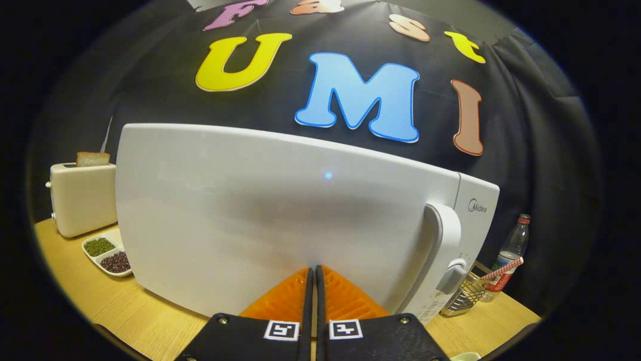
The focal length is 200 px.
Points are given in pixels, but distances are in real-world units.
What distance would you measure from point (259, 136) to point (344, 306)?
0.124m

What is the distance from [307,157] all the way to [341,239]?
2.63 inches

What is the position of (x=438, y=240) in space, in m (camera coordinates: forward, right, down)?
(0.101, 0.074, 0.041)

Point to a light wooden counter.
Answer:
[126,311]

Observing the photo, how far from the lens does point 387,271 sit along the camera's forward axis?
133 millimetres

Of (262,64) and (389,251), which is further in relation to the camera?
(262,64)

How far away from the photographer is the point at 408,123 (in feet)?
1.588

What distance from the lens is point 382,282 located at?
0.134 meters

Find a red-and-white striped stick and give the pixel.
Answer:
(501, 269)

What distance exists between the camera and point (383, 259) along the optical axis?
0.431 ft

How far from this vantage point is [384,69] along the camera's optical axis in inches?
19.11

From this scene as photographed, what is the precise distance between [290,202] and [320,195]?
20mm

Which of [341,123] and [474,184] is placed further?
[341,123]

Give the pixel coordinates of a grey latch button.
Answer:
[452, 278]

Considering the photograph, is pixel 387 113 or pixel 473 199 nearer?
pixel 473 199

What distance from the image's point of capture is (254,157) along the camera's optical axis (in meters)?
0.118

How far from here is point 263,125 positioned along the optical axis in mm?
486

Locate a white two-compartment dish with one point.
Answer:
(107, 253)

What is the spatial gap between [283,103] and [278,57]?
204mm

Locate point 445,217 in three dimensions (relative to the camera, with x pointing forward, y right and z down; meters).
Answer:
(0.109, 0.083, 0.026)

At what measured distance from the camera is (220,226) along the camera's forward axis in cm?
12.3
